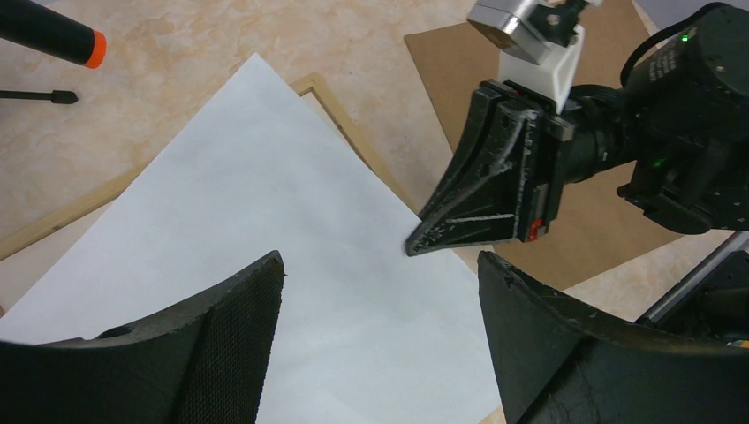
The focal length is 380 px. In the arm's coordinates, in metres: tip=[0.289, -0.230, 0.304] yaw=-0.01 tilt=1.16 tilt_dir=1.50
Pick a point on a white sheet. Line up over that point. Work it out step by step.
White sheet: pixel (362, 339)
Going straight down, the gripper lands at: (343, 300)
Offset right in the image ≈ 0.020 m
Offset up in the image ≈ -0.040 m
Image right, in the arm's axes = (cos(yaw), sin(yaw)) = (cos(-0.01), sin(-0.01)) = (1.000, -0.010)
Image up, in the arm's axes = (-sin(yaw), cos(yaw)) = (0.010, 1.000)
Move = offset right × image right + offset up × image up = 0.020 × (1.000, -0.010) + (-0.040) × (0.010, 1.000) = (0.020, -0.040) m
Goal = tip + move = (0.289, -0.230) + (0.020, -0.040) = (0.309, -0.270) m
Distance to move = √(0.020² + (-0.040)²) = 0.045 m
Lined up before moving (within 0.02 m)? 0.045 ≥ 0.02, so no
